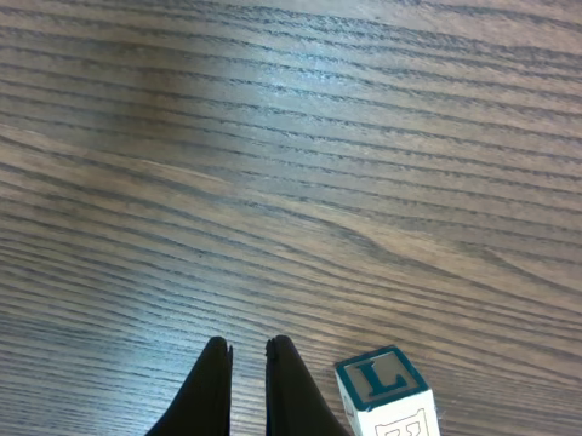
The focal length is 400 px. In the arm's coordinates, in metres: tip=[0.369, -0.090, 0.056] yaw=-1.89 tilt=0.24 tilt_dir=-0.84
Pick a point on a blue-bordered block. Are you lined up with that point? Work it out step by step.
Blue-bordered block: at (383, 386)
Spot straight below the gripper: (222, 264)
Error right in the picture: about 0.063 m
Error up in the picture: about -0.047 m
Picture right, in the arm's axes = (cos(yaw), sin(yaw)) = (cos(-1.89), sin(-1.89)) = (-0.314, -0.949)
Picture up, in the arm's axes = (-sin(yaw), cos(yaw)) = (0.949, -0.314)
Move = error right * picture right + error up * picture up = 0.063 * (-0.314, -0.949) + (-0.047) * (0.949, -0.314) = (-0.064, -0.045) m
New position = tip + move = (0.369, -0.090) + (-0.064, -0.045) = (0.305, -0.135) m
Length of the move = sqrt((-0.064)^2 + (-0.045)^2) = 0.078 m
Lined up (within 0.02 m)? 0.078 >= 0.02, so no
